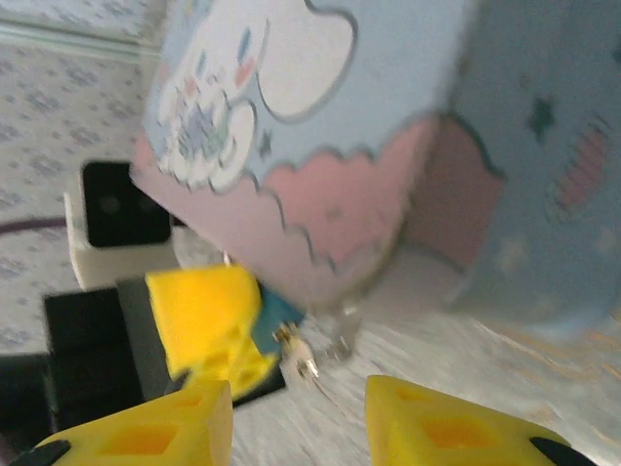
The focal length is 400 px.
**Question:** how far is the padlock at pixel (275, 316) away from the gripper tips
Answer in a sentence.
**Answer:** The fingertips are 3.1 cm from the padlock at pixel (275, 316).

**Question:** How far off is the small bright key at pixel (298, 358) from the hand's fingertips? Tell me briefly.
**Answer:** About 3.1 cm.

